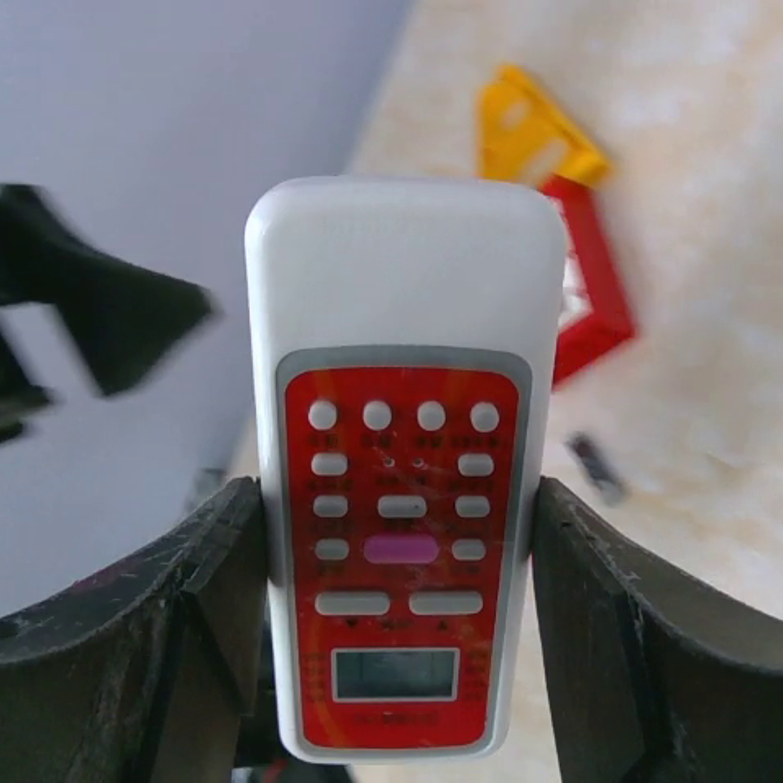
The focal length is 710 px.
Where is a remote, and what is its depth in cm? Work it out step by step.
Pixel: (402, 268)
Edge pixels: (261, 469), (539, 469)
Apparent size = 539 − 261 = 278 px
True size ≈ 5.0 cm
Depth = focal length × true size ÷ apparent size = 710 × 5.0 ÷ 278 = 12.8 cm
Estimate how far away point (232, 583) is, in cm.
10.6
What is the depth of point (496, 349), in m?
0.12
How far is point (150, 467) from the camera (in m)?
0.75
